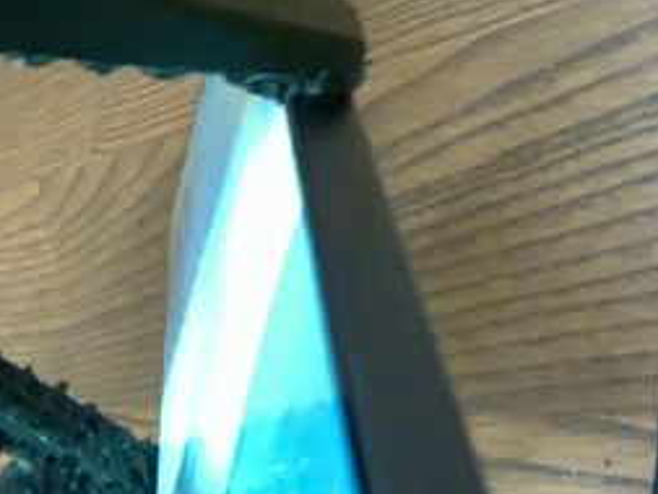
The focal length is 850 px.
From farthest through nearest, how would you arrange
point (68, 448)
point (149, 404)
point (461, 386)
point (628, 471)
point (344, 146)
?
point (149, 404)
point (461, 386)
point (628, 471)
point (68, 448)
point (344, 146)

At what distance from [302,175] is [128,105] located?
0.341 metres

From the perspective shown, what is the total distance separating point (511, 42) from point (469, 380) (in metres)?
0.106

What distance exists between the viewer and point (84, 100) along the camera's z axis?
1.382ft

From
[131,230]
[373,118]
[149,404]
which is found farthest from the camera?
[131,230]

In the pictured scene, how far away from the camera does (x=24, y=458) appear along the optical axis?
0.452 ft

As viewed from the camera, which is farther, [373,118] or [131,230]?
[131,230]

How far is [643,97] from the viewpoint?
247 mm

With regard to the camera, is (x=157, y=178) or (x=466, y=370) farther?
(x=157, y=178)

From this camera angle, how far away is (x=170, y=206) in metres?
0.367

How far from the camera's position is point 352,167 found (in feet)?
0.253

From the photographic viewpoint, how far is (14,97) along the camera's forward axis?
0.468 meters

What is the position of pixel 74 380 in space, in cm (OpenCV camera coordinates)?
(-12.2, 6.4, 39.6)

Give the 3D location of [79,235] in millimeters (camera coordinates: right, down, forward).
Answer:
(-125, -6, 409)

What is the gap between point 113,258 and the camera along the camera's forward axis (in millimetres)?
389

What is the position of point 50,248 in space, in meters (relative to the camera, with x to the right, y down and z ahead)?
(-0.144, 0.001, 0.423)

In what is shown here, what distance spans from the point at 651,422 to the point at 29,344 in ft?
0.989

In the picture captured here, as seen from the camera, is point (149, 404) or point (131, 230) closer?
point (149, 404)

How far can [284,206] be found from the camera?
78 mm

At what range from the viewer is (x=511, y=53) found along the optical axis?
27.4 cm

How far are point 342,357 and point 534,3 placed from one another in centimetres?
23.2

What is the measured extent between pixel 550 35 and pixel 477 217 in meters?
0.060

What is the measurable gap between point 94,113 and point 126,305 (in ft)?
0.344
